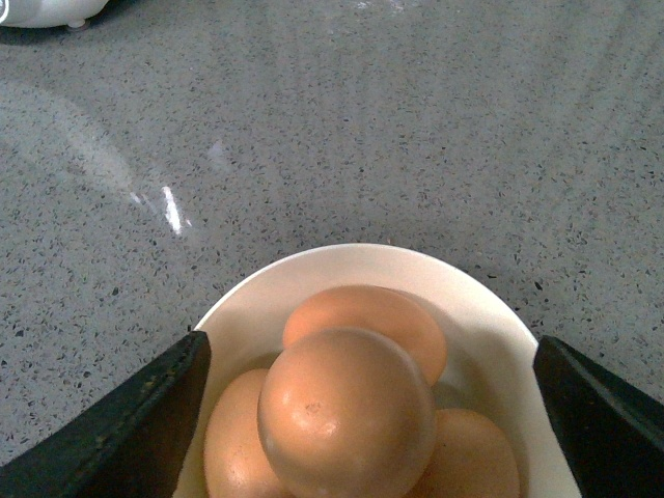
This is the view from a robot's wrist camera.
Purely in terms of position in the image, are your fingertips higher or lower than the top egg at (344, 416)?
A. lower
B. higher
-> B
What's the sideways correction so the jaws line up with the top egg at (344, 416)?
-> left by 0.5 centimetres
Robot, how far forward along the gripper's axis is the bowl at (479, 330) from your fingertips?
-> 2.8 centimetres
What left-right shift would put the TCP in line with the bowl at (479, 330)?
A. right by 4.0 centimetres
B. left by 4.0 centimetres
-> A
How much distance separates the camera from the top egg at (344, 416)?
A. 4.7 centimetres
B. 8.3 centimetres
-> B
